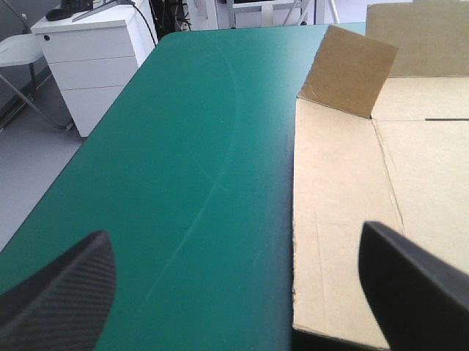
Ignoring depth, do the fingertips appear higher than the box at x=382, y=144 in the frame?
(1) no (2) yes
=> (1) no
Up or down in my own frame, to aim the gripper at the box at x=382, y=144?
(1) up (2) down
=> (2) down
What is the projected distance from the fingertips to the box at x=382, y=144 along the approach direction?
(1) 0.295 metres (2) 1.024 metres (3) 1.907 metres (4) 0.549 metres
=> (1) 0.295 metres
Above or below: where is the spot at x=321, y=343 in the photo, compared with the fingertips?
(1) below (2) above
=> (1) below
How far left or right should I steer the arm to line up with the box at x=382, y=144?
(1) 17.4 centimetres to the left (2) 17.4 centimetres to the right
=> (2) 17.4 centimetres to the right
